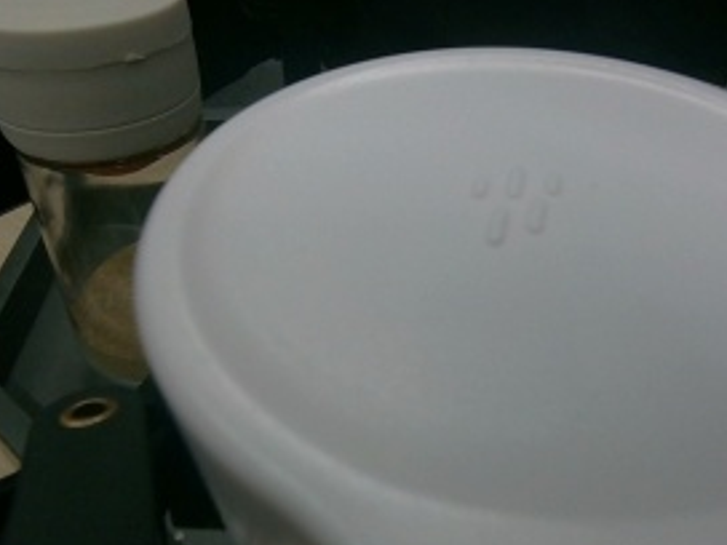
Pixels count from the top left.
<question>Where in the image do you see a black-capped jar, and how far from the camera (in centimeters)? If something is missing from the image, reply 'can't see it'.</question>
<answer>can't see it</answer>
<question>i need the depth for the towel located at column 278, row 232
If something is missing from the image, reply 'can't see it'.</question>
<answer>can't see it</answer>
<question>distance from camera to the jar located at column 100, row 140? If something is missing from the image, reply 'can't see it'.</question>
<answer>about 16.4 cm</answer>
